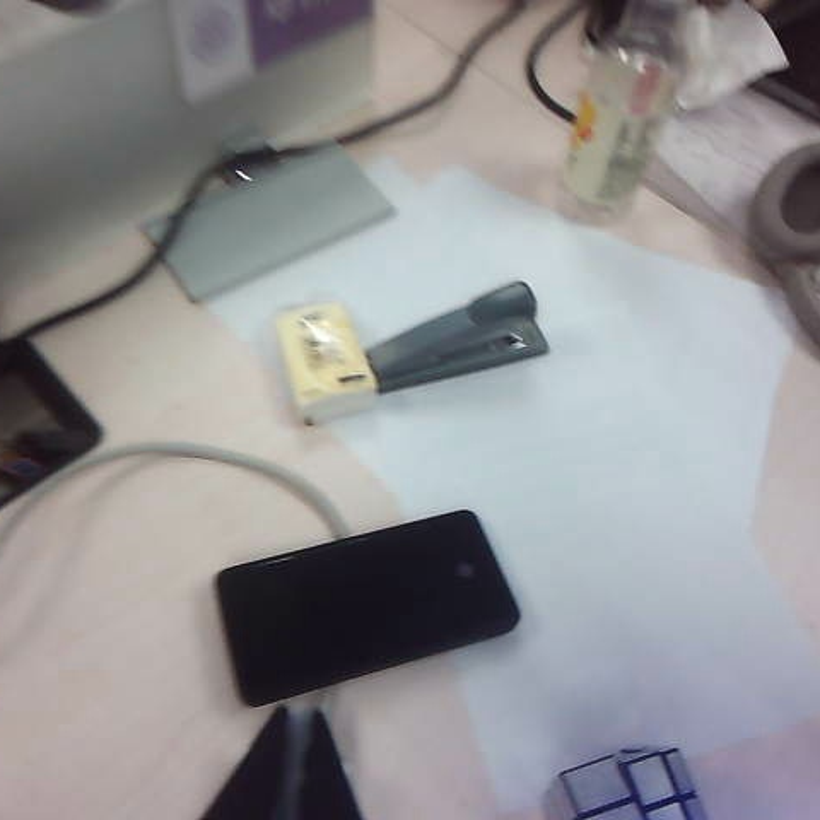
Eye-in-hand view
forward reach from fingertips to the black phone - 27.5cm
